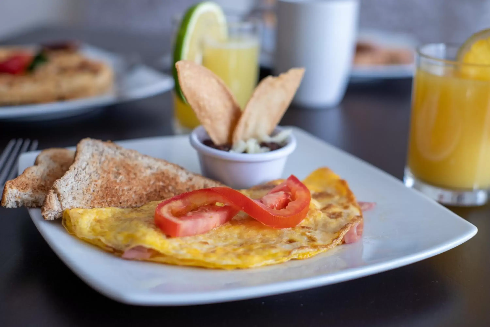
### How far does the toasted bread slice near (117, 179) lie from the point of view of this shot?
527 mm

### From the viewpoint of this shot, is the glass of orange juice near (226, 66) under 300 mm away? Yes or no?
no

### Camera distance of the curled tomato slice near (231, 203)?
493 mm

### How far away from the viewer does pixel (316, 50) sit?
845 mm

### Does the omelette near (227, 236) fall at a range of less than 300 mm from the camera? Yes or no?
no

